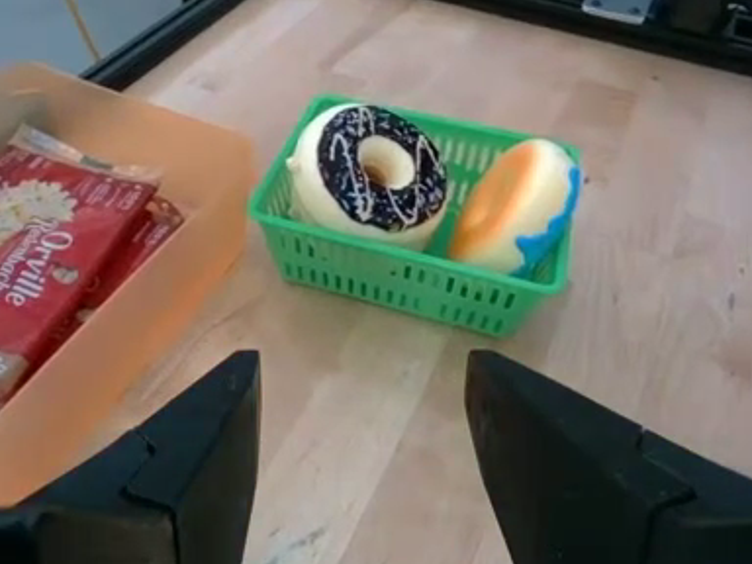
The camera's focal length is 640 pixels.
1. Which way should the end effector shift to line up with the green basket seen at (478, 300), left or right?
Right.
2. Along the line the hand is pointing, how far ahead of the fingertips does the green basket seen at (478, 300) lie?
Approx. 18.2 cm.
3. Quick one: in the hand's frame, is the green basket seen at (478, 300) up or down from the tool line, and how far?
6.5 cm down.
